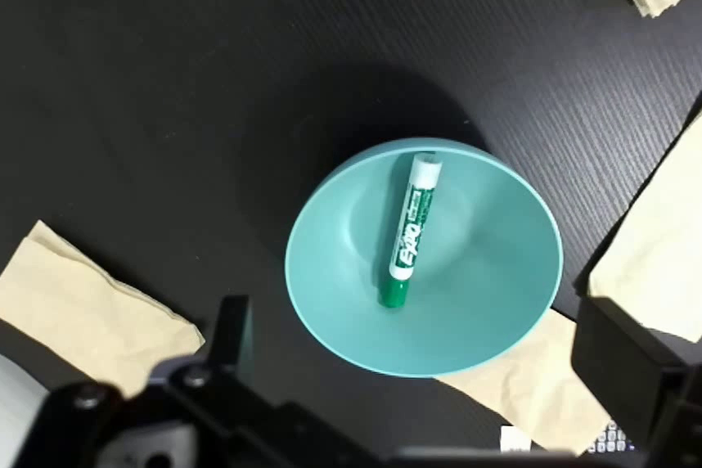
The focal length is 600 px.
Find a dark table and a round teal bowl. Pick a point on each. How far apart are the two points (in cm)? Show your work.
Dark table: pixel (138, 101), depth ≈ 40.3 cm
Round teal bowl: pixel (490, 298), depth ≈ 43.4 cm
Difference in the image plane ≈ 28.0 cm
Depth difference = 43.4 - 40.3 = 3.1 cm
Distance = √(difference in the image plane² + depth difference²) = √(28.0² + 3.1²) = 28.2 cm
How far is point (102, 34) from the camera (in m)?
0.38
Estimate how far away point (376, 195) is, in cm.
42.2
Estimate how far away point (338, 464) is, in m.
0.09
